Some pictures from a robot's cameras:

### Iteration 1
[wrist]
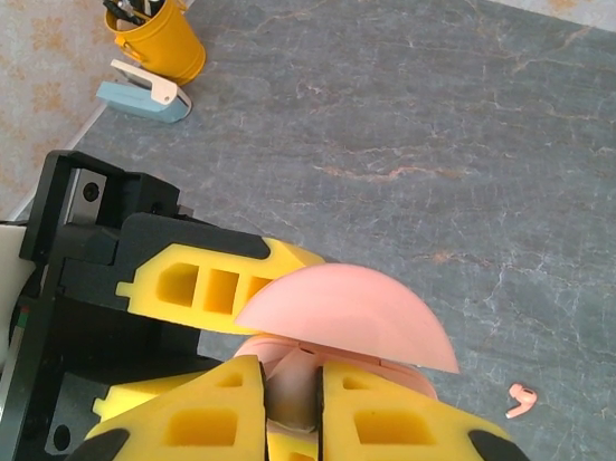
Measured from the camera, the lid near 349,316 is 3.4 in away.
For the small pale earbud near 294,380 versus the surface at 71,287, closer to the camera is the small pale earbud near 294,380.

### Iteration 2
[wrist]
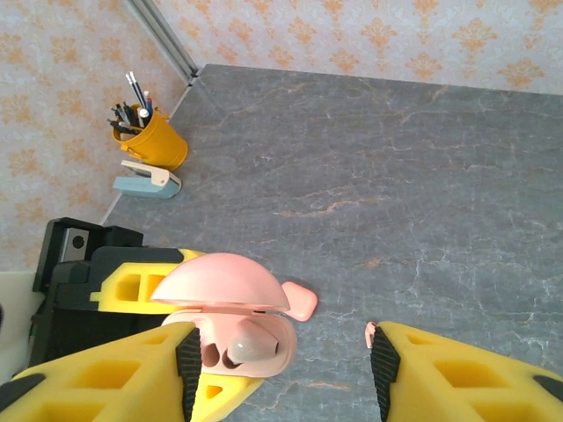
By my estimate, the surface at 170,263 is 5.5 in from the camera.
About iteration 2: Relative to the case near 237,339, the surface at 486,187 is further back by 14.7 in.
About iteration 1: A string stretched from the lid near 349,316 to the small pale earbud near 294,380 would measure 0.7 in.
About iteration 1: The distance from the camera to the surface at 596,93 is 19.4 in.
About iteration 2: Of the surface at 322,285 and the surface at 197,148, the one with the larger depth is the surface at 197,148.
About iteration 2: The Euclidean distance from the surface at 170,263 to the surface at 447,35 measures 21.7 in.
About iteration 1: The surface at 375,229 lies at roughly 19.6 in from the camera.
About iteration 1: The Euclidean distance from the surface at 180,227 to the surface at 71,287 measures 1.3 in.
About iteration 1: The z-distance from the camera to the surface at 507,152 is 19.4 in.
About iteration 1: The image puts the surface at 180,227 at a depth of 4.4 in.
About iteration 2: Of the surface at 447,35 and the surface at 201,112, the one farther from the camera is the surface at 201,112.
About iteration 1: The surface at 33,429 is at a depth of 4.5 in.
